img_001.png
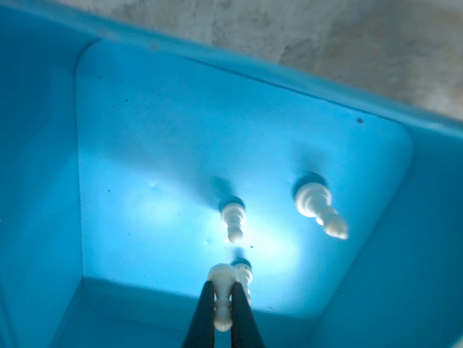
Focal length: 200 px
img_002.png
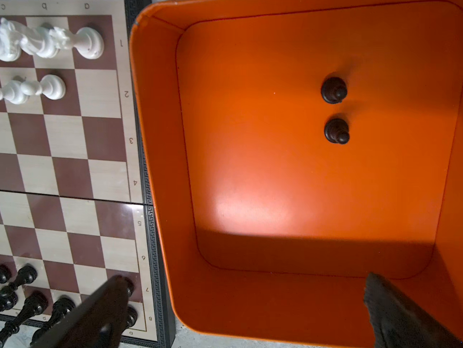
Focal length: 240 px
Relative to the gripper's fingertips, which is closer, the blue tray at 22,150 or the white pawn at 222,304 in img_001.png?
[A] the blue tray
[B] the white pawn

B

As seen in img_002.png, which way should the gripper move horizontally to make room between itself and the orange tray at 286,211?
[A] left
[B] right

A

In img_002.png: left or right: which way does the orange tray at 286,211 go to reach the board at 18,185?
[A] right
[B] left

B

